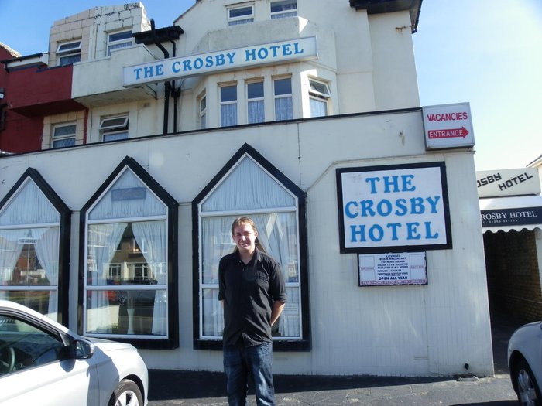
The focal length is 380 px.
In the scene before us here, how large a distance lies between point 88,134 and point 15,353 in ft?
30.3

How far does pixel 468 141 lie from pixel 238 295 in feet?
13.8

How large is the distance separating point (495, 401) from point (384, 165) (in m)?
3.27

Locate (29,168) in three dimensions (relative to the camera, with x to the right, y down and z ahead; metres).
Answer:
(-4.40, -0.62, 6.98)

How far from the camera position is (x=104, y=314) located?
20.9 feet

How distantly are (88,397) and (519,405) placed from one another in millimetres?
4155

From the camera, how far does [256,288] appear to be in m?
3.22

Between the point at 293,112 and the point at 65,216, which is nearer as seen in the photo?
the point at 65,216

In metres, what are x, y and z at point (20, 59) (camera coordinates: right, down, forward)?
(-7.95, -4.55, 12.19)

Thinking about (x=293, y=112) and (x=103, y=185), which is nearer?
(x=103, y=185)

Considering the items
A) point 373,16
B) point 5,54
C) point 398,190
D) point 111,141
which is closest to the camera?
point 398,190

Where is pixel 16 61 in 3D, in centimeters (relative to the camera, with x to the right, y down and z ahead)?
(-810, -451, 1223)

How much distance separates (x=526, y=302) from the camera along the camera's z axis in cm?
898

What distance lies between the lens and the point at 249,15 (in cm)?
1046

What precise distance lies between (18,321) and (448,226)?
16.9 ft

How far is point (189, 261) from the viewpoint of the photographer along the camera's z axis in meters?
6.11

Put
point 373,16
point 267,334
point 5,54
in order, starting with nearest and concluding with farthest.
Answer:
point 267,334
point 373,16
point 5,54

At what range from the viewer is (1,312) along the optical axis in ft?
8.75

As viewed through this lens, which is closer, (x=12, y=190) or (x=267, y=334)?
(x=267, y=334)

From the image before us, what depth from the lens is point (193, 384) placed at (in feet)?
17.1

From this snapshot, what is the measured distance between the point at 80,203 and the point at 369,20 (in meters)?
8.60

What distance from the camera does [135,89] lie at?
393 inches

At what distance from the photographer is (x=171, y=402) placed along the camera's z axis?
182 inches
